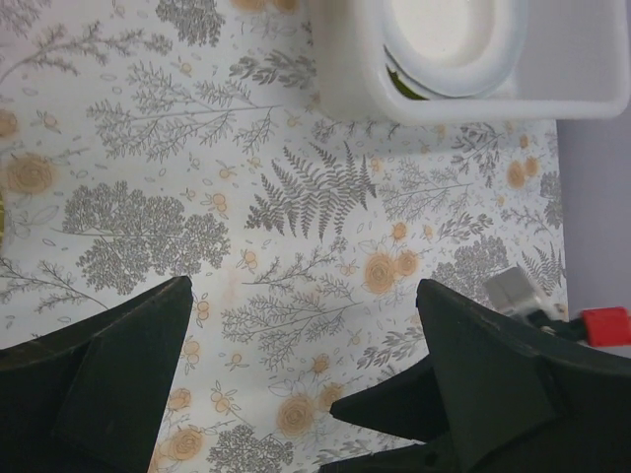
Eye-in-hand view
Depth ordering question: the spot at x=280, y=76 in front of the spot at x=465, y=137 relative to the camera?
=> Yes
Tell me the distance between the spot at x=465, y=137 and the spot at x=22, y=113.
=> Approximately 0.474 m
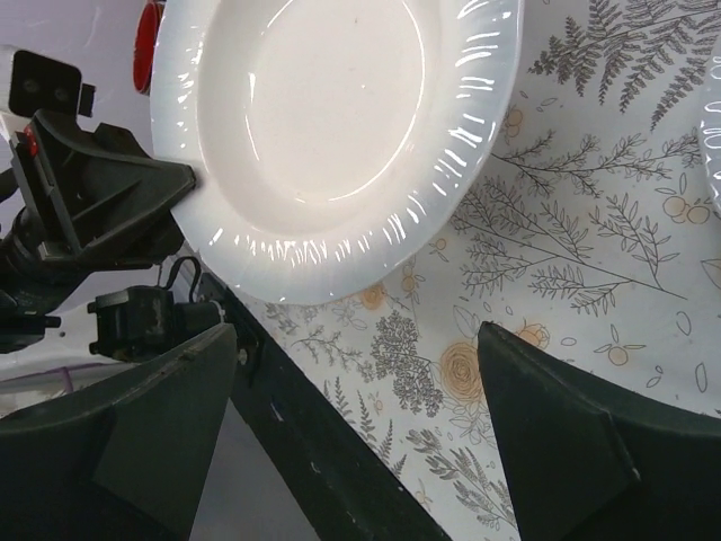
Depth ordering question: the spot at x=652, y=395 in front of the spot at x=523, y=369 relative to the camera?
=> No
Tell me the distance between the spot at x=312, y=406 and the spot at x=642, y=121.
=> Approximately 0.347 m
